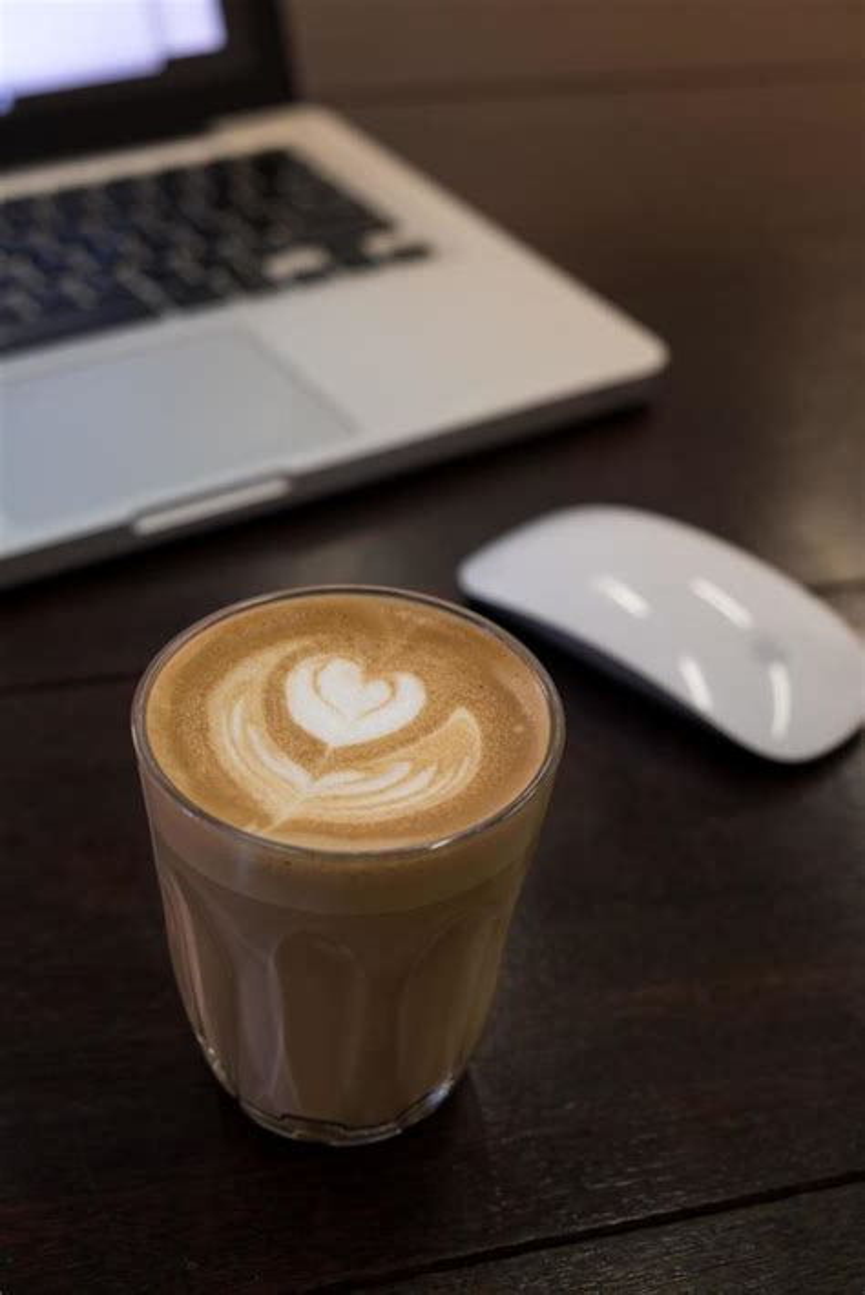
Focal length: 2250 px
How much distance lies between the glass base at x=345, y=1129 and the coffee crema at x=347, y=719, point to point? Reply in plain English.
In the real scene, the glass base at x=345, y=1129 and the coffee crema at x=347, y=719 are separated by 8.6 centimetres, point to point.
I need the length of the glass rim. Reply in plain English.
Taking its longest dimension, the glass rim measures about 8.4 centimetres.
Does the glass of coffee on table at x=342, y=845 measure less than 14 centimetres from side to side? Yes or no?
Yes
